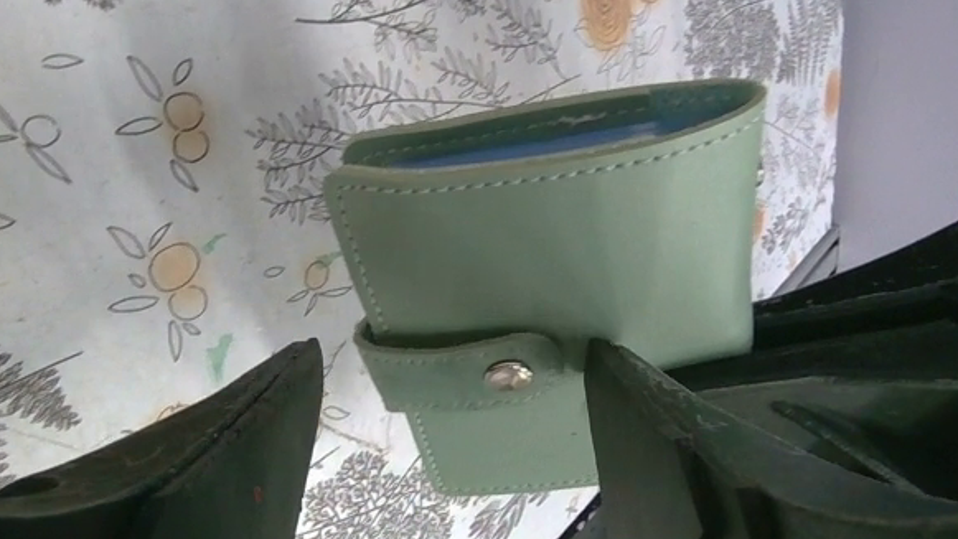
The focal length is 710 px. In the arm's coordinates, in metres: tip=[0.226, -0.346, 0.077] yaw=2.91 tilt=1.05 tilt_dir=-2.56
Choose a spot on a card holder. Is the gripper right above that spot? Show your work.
Card holder: pixel (544, 221)
Going straight down, the gripper lands at: (457, 360)
Gap right in the image ≈ -0.006 m, after correcting for the viewing angle (in raw pixels, the point is right of the landing spot)
Gap up in the image ≈ 0.033 m
Image right, in the arm's axes = (cos(yaw), sin(yaw)) = (cos(2.91), sin(2.91)) = (-0.973, 0.230)
Image up, in the arm's axes = (-sin(yaw), cos(yaw)) = (-0.230, -0.973)
Move = gap right × image right + gap up × image up = -0.006 × (-0.973, 0.230) + 0.033 × (-0.230, -0.973) = (-0.002, -0.033) m
Target = tip + move = (0.226, -0.346) + (-0.002, -0.033) = (0.224, -0.379) m
Distance to move = √((-0.002)² + (-0.033)²) = 0.033 m
Lined up (within 0.02 m)? 0.033 ≥ 0.02, so no
